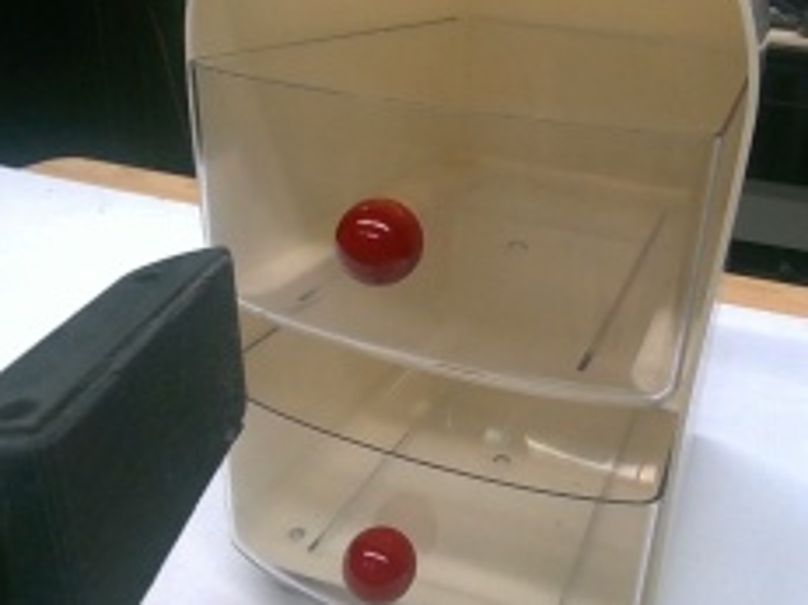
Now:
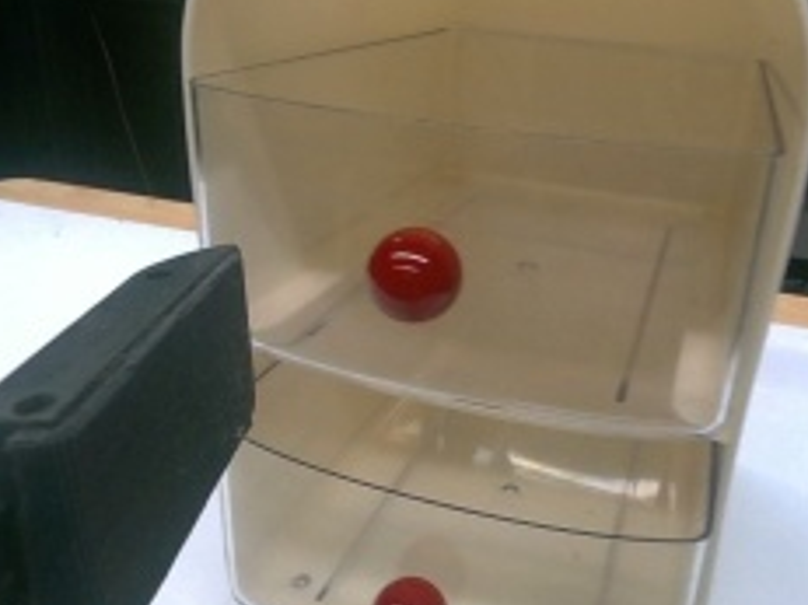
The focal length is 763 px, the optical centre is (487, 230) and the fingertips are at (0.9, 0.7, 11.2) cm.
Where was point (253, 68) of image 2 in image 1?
[255, 51]
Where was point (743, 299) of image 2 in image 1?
[687, 273]
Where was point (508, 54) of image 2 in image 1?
[516, 42]
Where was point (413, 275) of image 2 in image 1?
[376, 241]
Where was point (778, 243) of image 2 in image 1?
[721, 221]
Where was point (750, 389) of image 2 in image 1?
[697, 362]
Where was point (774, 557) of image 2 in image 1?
[762, 539]
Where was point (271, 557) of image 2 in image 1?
[269, 510]
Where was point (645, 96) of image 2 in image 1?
[645, 84]
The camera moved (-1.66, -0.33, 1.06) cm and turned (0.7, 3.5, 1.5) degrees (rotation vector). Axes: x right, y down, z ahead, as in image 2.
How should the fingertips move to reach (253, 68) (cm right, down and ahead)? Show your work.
In image 1: (255, 51)
Lens distortion: small
Corrected for the turn = (255, 51) rotated by (-0.7, -3.5, -1.5) degrees = (199, 64)
Shift in x = 199 - 253 = -54 px
Pixels from centre = 199 - 487 = -288 px
Depth = (focal length * move right - pixels from centre * move ahead) / shift = (763 * (-1.66) - (-288) * 1.06) / (-54) = (-1266.58 - (-305.28)) / (-54) = -961.3 / (-54) = 17.8 cm
Right of the camera = (x - centre x) * depth / focal length = (253 - 487) * 17.8 / 763 = -5.5 cm
Down from the camera = (y - centre y) * depth / focal length = (68 - 230) * 17.8 / 763 = -3.8 cm
From the fingertips = (right, down, depth) - fingertips = (-5.5, -3.8, 17.8) - (0.9, 0.7, 11.2) = (-6.4, -4.5, 6.6) cm
Would closing now pinch that exact spot? no
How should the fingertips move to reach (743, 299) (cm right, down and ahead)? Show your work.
In image 1: (687, 273)
Lens distortion: small
Corrected for the turn = (687, 273) rotated by (-0.7, -3.5, -1.5) degrees = (639, 277)
Shift in x = 639 - 743 = -104 px
Pixels from centre = 639 - 487 = 152 px
Depth = (focal length * move right - pixels from centre * move ahead) / shift = (763 * (-1.66) - 152 * 1.06) / (-104) = (-1266.58 - 161.12) / (-104) = -1427.7 / (-104) = 13.7 cm
Right of the camera = (x - centre x) * depth / focal length = (743 - 487) * 13.7 / 763 = 4.6 cm
Down from the camera = (y - centre y) * depth / focal length = (299 - 230) * 13.7 / 763 = 1.2 cm
From the fingertips = (right, down, depth) - fingertips = (4.6, 1.2, 13.7) - (0.9, 0.7, 11.2) = (3.7, 0.5, 2.5) cm
Would closing now pinch that exact spot? no
